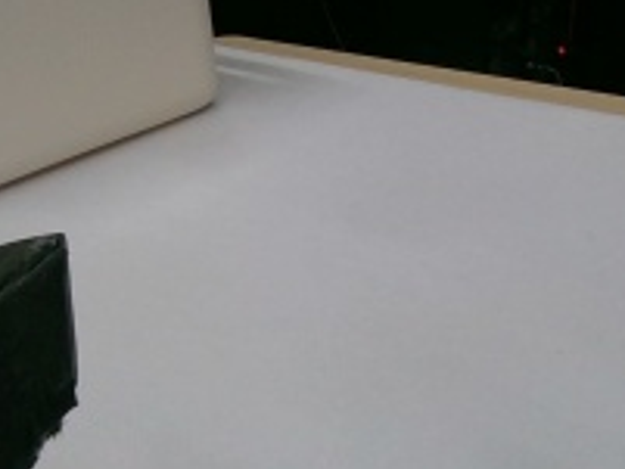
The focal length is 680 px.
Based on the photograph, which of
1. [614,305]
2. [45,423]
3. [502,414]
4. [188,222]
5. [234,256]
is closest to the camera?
[45,423]

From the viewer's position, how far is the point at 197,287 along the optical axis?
31.2 centimetres

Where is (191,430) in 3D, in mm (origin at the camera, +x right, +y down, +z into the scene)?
(-41, 67, 236)

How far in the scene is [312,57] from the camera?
0.675 meters

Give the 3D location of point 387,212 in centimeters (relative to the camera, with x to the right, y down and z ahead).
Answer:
(4.0, -1.2, 35.8)

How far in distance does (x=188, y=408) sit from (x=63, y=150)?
26.1 cm

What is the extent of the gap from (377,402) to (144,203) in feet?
0.697

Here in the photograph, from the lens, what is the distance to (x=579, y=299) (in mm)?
276

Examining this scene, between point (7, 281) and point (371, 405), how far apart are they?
177 mm

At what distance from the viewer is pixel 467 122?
1.513ft

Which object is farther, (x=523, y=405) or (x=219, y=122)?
(x=219, y=122)

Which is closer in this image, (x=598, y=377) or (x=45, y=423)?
(x=45, y=423)

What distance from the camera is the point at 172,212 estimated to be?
382 mm

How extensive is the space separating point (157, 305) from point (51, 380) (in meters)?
0.222

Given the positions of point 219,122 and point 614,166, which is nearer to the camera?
point 614,166

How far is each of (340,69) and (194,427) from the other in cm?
42.4

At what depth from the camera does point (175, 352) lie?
27.4 centimetres

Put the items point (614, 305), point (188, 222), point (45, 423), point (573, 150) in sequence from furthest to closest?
point (573, 150) → point (188, 222) → point (614, 305) → point (45, 423)

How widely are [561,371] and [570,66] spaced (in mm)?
1669

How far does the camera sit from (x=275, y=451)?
22.3cm

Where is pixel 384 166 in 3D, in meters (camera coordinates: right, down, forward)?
(0.044, -0.042, 0.412)

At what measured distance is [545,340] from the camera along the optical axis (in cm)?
25.7

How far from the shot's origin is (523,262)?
0.304 m
